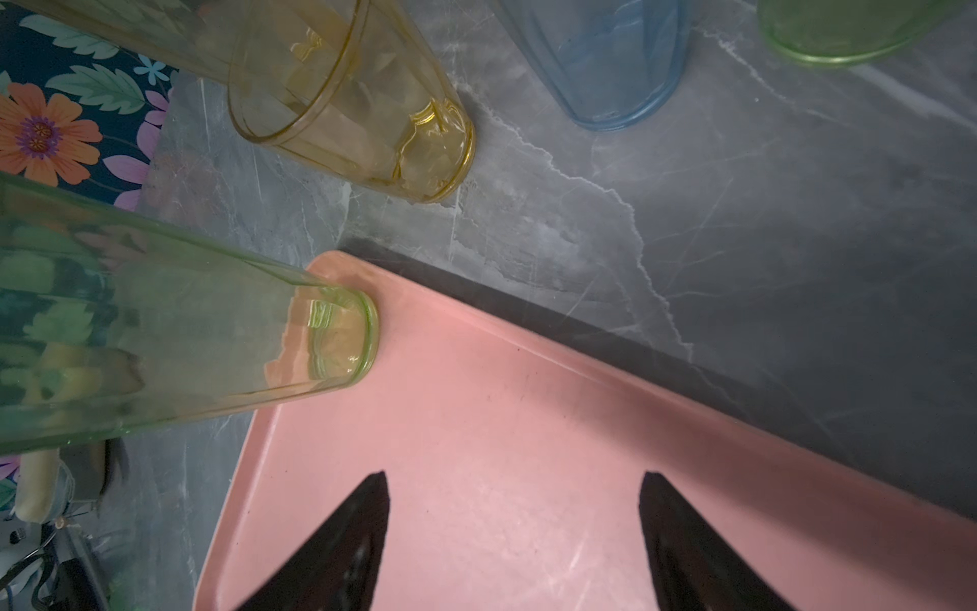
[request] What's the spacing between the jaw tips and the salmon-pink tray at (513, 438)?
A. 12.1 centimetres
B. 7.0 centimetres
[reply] B
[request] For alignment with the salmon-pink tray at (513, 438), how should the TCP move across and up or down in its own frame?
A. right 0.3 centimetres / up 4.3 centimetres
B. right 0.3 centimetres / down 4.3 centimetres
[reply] B
